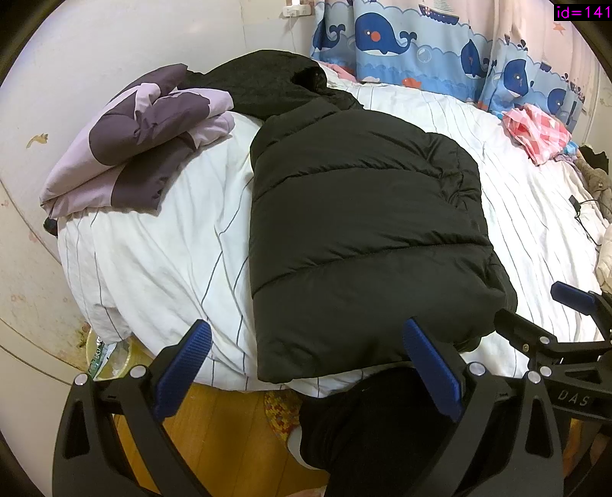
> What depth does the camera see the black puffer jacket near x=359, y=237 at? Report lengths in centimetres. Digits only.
17.2
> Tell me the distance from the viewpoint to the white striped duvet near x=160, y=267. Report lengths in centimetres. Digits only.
26.7
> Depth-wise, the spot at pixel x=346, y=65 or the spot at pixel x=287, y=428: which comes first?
spot at pixel x=287, y=428
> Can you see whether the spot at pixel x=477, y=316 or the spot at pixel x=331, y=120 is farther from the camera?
spot at pixel x=331, y=120
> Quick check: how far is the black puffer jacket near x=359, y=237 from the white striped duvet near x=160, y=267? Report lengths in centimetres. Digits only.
24.9
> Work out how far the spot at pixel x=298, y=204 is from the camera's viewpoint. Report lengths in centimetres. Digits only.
20.7
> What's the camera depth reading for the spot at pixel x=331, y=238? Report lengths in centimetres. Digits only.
17.7
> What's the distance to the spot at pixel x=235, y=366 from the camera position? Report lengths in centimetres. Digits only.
27.3
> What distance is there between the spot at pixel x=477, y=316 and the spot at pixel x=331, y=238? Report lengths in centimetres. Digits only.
13.0
